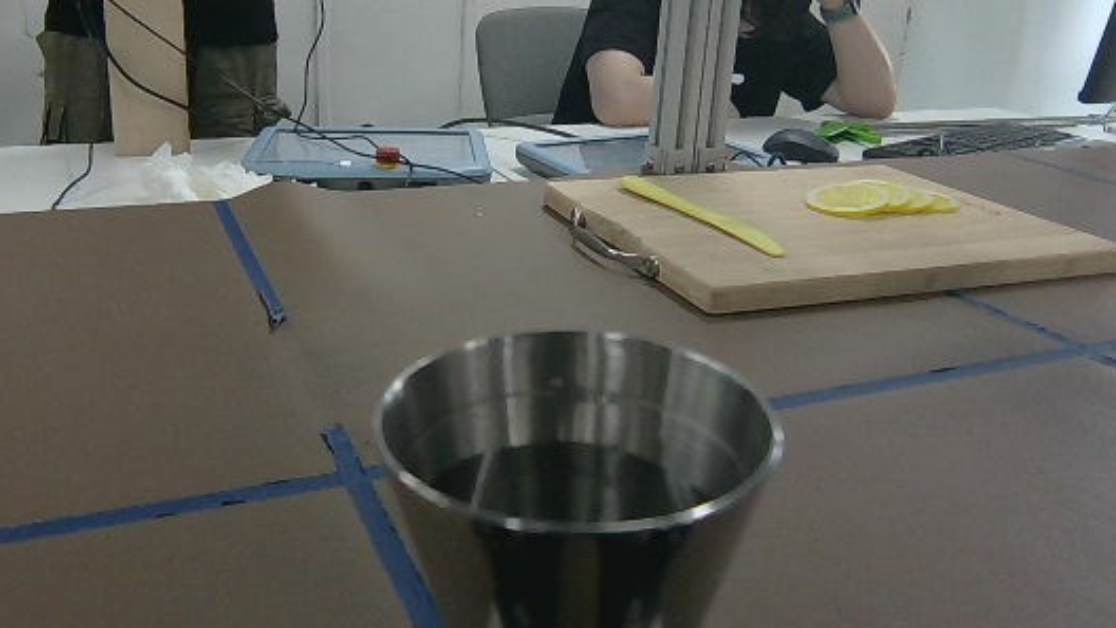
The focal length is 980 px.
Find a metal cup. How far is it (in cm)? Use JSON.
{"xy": [616, 536], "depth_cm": 17.0}
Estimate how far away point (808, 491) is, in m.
0.39
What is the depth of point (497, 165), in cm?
131.7
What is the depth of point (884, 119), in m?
1.77
